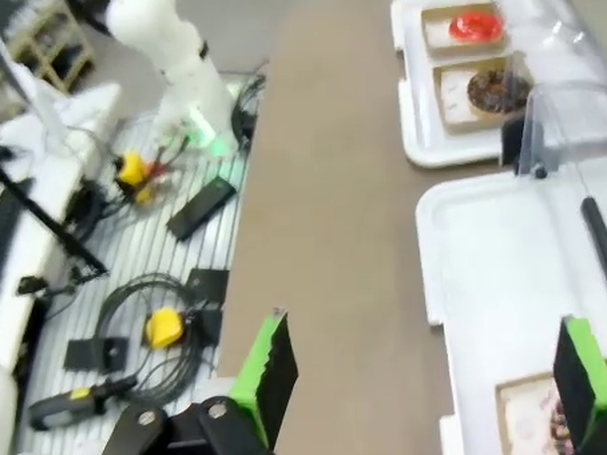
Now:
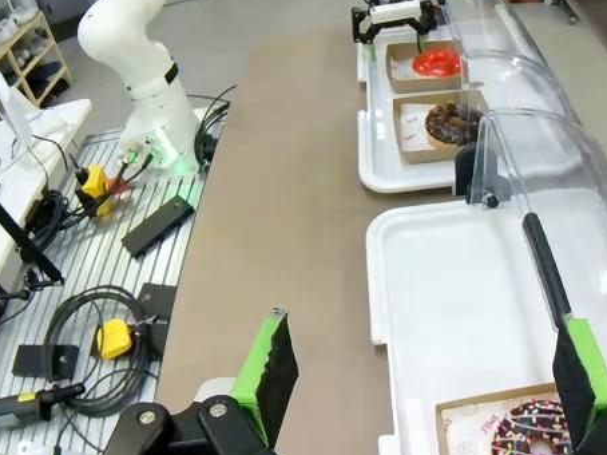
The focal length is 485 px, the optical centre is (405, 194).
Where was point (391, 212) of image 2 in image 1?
[439, 187]
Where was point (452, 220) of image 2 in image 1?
[501, 193]
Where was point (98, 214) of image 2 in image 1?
[138, 200]
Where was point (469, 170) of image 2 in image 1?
[516, 142]
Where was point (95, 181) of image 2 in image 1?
[133, 167]
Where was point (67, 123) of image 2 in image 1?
[98, 110]
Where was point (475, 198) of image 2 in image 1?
[523, 170]
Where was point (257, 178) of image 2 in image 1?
[299, 157]
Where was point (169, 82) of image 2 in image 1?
[201, 60]
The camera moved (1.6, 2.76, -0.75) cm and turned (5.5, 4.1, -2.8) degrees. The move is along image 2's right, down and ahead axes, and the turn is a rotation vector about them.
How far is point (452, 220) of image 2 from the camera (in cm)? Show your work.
In image 1: (501, 193)
Lens distortion: small
Without the rotation = (501, 193) rotated by (-5.5, -4.1, 2.8) degrees = (465, 243)
Shift in y = 243 − 220 = 23 px
Pixels from centre = 243 − 194 = 49 px
Depth = (focal length × move down − pixels from centre × move ahead) ÷ shift = (485 × 2.76 − 49 × (-0.75)) ÷ 23 = (1338.6 − (-36.75)) ÷ 23 = 1375.35 ÷ 23 = 59.8 cm
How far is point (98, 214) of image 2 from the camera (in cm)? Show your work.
In image 1: (138, 200)
Lens distortion: too large to triangulate
Estimated depth ≈ 87.4 cm
